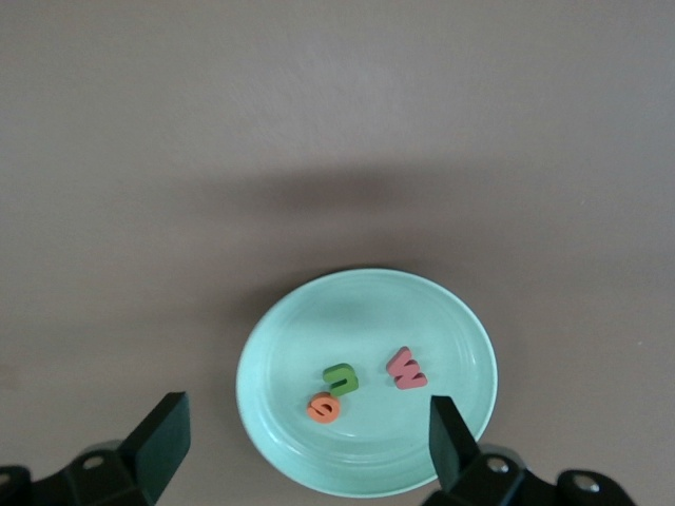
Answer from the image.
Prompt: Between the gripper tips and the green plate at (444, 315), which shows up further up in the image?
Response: the green plate at (444, 315)

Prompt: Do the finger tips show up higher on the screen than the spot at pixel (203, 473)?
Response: yes

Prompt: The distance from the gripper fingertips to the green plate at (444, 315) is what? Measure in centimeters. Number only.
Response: 17.6

